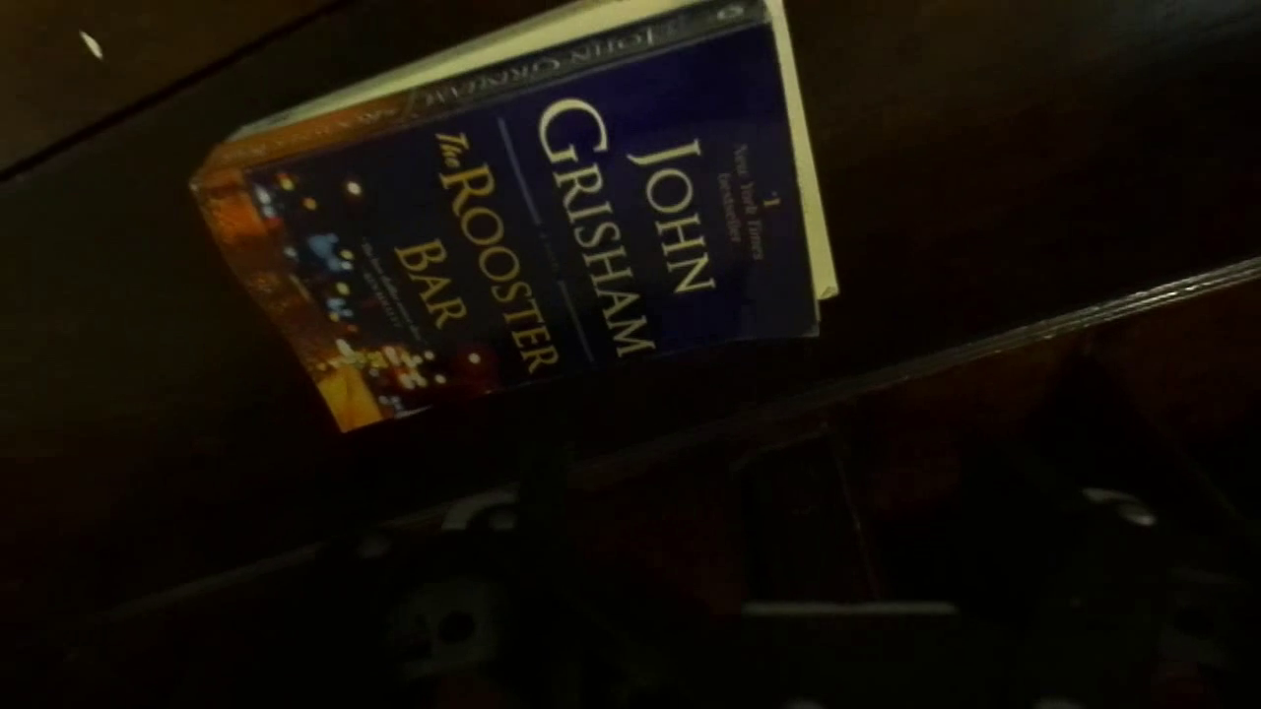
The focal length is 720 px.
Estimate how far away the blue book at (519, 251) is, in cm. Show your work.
Real size ≈ 12.5 cm
Edge pixels: (476, 40), (545, 378)
Size in the image = √((545 - 476)² + (378 - 40)²) = 345 px
Depth = focal length · real size / size in the image = 720 · 12.5 / 345 = 26.1 cm
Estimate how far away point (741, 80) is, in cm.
22.3
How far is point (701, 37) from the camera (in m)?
0.215
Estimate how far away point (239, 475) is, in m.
0.383
